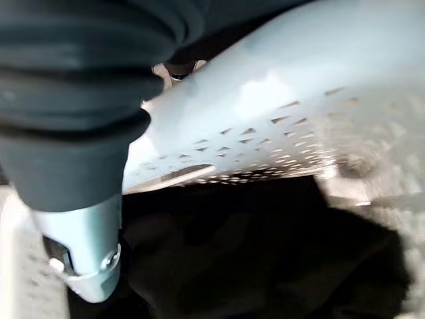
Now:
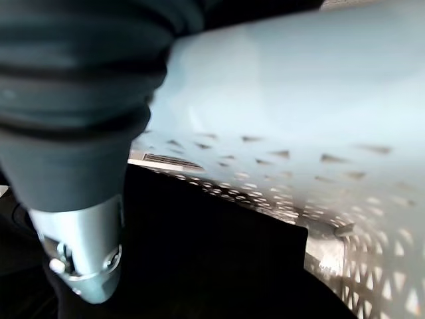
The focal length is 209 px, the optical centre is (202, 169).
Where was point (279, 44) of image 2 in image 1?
[156, 112]
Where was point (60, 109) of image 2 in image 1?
on the gripper
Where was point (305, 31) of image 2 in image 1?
[162, 103]
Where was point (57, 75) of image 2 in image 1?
on the gripper
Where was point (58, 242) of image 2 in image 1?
on the gripper
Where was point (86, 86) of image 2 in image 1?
on the gripper
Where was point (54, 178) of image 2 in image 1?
on the gripper
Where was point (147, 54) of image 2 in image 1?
on the gripper
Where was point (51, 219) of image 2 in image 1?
on the gripper
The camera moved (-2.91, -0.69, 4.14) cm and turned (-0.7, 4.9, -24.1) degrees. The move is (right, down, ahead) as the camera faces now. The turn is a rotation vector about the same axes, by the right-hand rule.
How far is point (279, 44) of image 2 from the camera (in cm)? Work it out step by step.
Same point in image 1: (156, 112)
Lens distortion: small
Corrected for the turn = (156, 112) rotated by (0.7, -4.9, 24.1) degrees = (166, 90)
Parallax in x = 166 - 279 = -113 px
Pixels from centre = 166 - 202 = -36 px
Depth = (focal length · move right - pixels from centre · move ahead) / parallax = (209 · (-2.91) - (-36) · 4.14) / (-113) = (-608.19 - (-149.04)) / (-113) = -459.15 / (-113) = 4.1 cm
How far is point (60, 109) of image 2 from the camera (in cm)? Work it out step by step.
Same point in image 1: it moves with the camera, so can't triangulate
Estimated depth ≈ 4.2 cm
